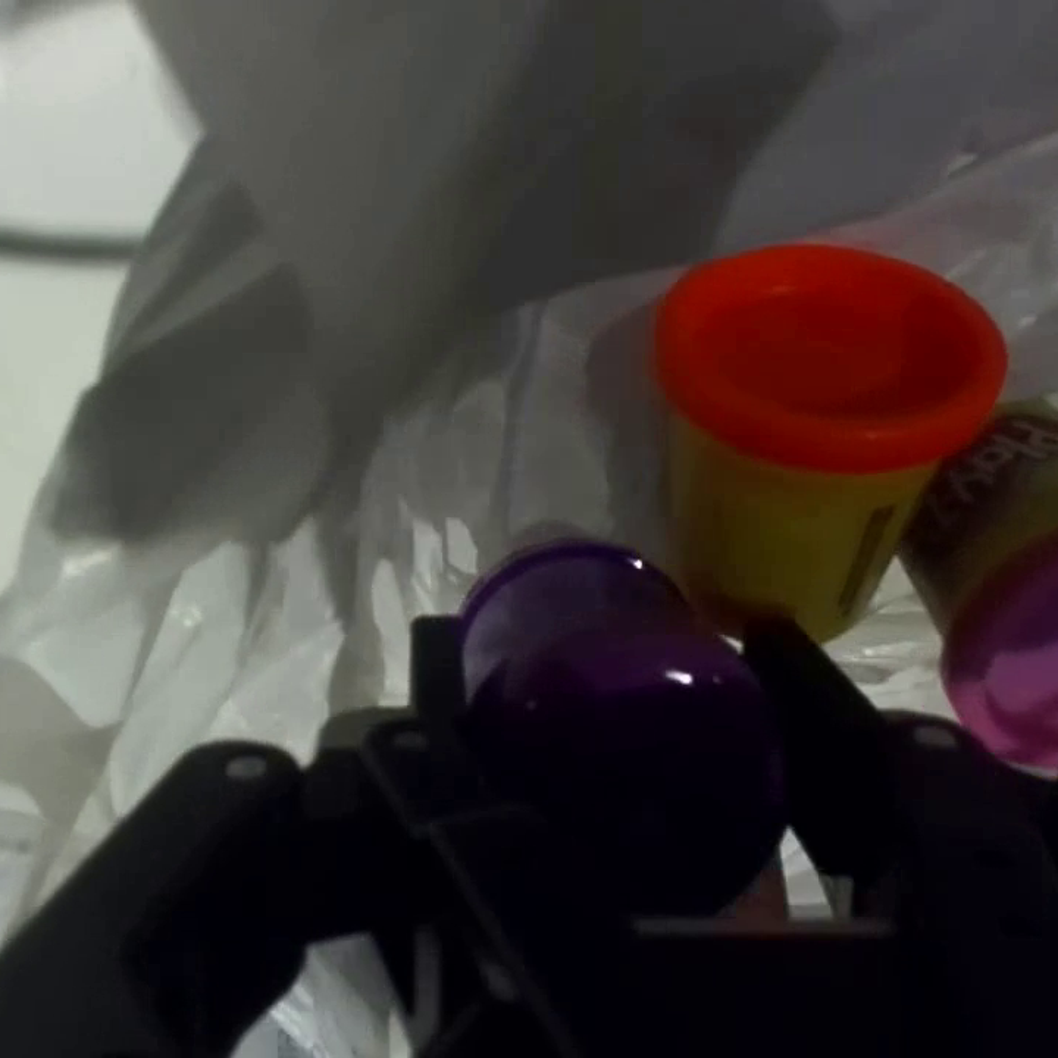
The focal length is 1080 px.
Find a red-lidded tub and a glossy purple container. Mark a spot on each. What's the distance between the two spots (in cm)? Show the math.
Red-lidded tub: at (826, 440), depth ≈ 14.5 cm
Glossy purple container: at (629, 735), depth ≈ 13.9 cm
Offset in the image plane ≈ 4.8 cm
Depth offset = 14.5 − 13.9 = 0.6 cm
Total distance = √(offset in the image plane² + depth offset²) = √(4.8² + 0.6²) = 4.8 cm
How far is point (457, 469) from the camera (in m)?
0.19
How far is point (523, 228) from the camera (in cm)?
17.7
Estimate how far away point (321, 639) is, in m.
0.20
